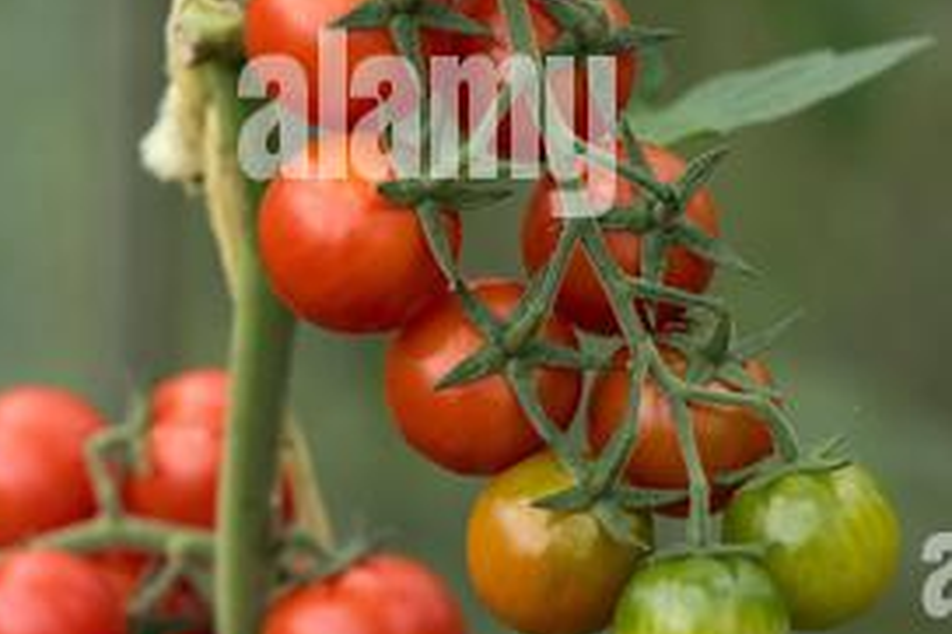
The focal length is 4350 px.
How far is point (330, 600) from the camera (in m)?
0.661
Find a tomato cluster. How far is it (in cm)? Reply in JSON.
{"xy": [411, 246], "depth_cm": 55.9}
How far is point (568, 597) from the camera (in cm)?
54.9
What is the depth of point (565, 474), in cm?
55.0
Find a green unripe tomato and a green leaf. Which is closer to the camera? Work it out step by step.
Green unripe tomato: at (820, 541), depth ~ 54.1 cm
Green leaf: at (771, 92), depth ~ 65.0 cm
Depths: 54.1 < 65.0
Answer: green unripe tomato
